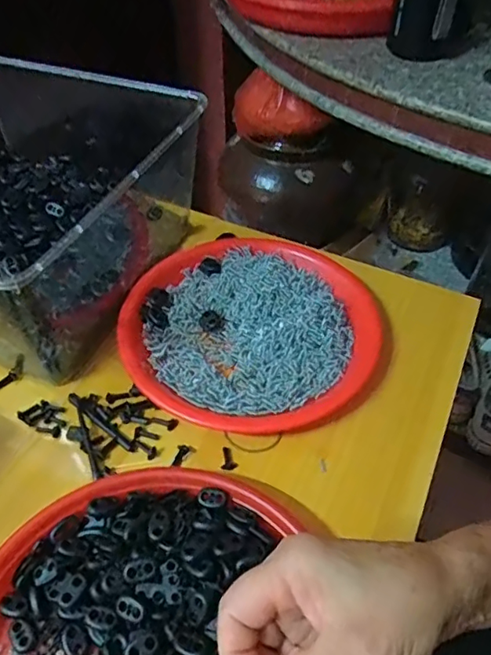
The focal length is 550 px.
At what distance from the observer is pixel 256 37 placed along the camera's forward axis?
768mm

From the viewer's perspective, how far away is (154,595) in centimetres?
33.0

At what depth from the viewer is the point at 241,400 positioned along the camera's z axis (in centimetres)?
44.7

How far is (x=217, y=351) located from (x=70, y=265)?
154 mm

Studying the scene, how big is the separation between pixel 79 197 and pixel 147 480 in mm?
315

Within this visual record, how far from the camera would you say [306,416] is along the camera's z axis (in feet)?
1.43

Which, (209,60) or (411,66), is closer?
(411,66)

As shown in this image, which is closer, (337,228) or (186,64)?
(186,64)

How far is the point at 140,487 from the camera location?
0.38m

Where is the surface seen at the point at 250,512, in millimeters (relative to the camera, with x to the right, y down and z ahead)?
(3, 126, 372)

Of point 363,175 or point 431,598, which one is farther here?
point 363,175

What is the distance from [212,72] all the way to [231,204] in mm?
258

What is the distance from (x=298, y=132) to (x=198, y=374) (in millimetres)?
732

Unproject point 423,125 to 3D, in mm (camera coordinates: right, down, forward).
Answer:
(215, -245, 662)

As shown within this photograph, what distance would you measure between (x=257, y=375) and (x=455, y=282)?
99.9 centimetres

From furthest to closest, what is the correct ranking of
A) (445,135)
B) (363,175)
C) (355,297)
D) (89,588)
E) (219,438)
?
(363,175) > (445,135) > (355,297) > (219,438) > (89,588)

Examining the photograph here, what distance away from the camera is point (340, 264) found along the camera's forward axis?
568mm

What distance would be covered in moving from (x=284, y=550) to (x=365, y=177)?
103.6 centimetres

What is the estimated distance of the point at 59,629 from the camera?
33.5cm

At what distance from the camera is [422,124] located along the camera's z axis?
2.171 ft

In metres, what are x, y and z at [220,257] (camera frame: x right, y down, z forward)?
(-0.025, -0.070, 0.553)

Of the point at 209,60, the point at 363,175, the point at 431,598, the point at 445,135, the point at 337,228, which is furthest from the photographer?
the point at 337,228

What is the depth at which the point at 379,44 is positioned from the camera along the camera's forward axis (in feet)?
2.33
